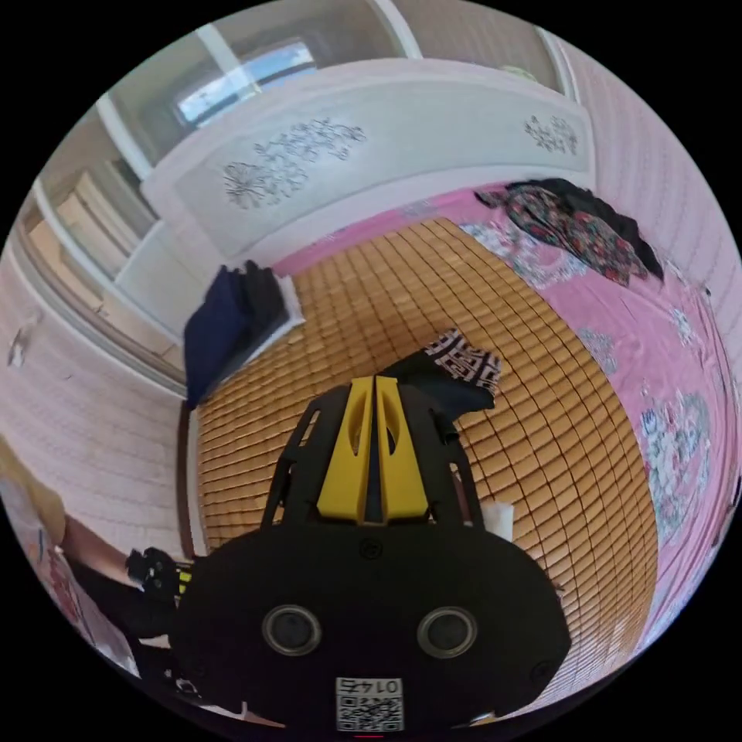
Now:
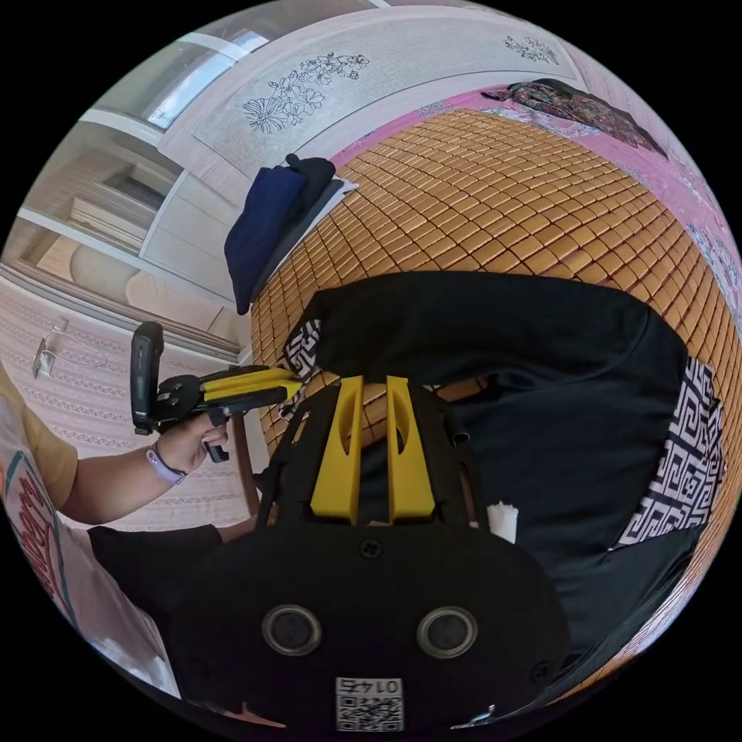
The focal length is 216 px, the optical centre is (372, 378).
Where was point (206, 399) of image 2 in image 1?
moved
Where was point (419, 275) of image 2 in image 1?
hidden
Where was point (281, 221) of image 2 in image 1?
[227, 350]
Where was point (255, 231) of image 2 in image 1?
[206, 343]
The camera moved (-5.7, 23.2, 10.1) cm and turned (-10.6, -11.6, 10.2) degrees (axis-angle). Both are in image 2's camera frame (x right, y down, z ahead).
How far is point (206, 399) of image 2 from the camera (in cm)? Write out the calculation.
In image 1: it moved, so can't triangulate
Depth by eye ≈ 19.6 cm
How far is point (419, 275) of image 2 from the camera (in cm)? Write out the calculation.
In image 1: hidden, so can't triangulate
Depth by eye ≈ 25.1 cm
